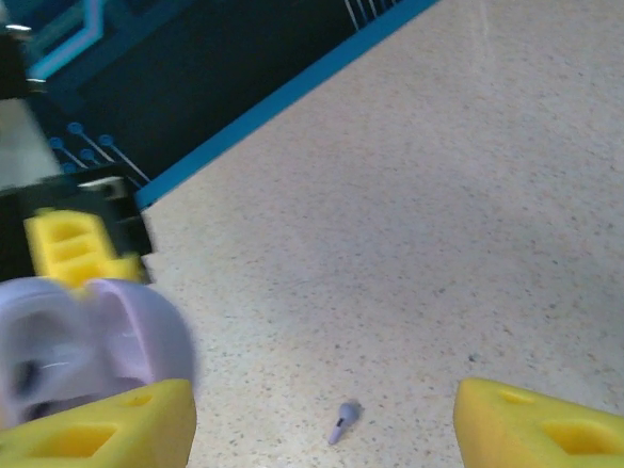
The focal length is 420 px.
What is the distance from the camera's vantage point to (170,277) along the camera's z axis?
0.528 metres

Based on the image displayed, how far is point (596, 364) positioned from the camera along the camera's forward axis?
0.281 meters

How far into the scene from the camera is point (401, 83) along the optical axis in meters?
0.553

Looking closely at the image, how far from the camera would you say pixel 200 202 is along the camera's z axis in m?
0.593

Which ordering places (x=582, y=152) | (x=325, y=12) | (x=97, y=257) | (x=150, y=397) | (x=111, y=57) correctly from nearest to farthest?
(x=150, y=397) → (x=97, y=257) → (x=582, y=152) → (x=111, y=57) → (x=325, y=12)

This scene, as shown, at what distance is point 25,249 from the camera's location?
158 mm

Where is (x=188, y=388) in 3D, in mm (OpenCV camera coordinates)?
(-27, 33, 89)

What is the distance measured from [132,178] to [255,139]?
230mm

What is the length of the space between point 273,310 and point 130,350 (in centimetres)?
33.7

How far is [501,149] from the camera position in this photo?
42.0 cm

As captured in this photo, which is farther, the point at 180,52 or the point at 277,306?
the point at 180,52

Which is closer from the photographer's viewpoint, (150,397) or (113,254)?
(150,397)

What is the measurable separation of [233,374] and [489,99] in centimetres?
40.4

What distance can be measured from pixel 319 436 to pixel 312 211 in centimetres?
24.5

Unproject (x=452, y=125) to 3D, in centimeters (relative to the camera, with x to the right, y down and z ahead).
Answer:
(15.8, -12.2, 47.0)

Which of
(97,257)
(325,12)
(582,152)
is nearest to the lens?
(97,257)

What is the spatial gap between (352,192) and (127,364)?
39.8 cm

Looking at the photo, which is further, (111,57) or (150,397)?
(111,57)

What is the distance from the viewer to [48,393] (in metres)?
0.091

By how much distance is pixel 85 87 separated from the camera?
59.0cm

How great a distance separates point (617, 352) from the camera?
280mm

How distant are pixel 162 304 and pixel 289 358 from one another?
1.013 feet

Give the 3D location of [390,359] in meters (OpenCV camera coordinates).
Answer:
(0.066, 0.105, 0.346)
